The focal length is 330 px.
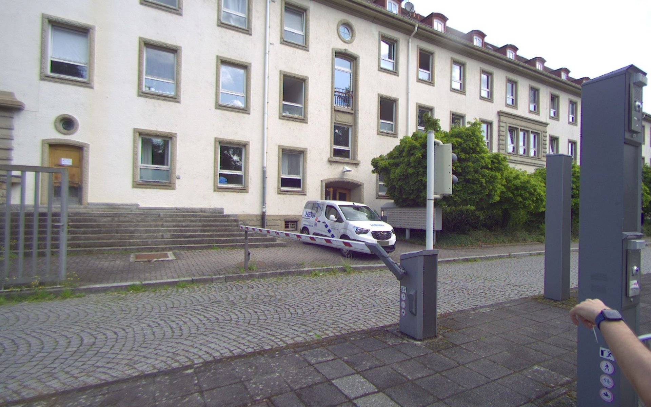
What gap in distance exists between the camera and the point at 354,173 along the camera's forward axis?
18.2 meters

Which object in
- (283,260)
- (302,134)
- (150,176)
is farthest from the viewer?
(302,134)

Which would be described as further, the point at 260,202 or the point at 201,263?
the point at 260,202

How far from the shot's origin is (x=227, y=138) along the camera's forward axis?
14.8 meters

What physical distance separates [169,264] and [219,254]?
1626 mm

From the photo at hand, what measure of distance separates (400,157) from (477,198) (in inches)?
148

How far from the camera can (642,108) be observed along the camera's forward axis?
205 cm

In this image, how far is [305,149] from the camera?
55.2ft

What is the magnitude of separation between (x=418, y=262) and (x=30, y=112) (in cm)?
1413

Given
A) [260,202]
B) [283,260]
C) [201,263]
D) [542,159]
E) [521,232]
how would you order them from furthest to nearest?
[521,232]
[260,202]
[283,260]
[201,263]
[542,159]

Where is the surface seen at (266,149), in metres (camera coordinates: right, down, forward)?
(-2.90, -2.55, 15.77)

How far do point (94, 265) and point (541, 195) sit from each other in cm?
950

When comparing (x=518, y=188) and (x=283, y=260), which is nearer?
(x=283, y=260)

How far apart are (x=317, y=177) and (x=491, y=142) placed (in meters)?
14.5

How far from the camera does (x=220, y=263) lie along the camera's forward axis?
8.82 m

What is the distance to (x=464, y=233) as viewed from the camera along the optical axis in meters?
16.4

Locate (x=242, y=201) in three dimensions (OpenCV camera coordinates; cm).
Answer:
(-389, -17, 1523)

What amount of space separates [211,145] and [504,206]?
14314mm

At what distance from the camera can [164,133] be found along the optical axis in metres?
13.7

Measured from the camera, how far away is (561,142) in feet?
94.9

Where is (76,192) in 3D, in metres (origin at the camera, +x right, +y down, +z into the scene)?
(-9.31, -0.49, 12.36)

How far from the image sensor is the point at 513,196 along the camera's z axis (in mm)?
16136

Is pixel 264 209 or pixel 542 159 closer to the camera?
pixel 542 159
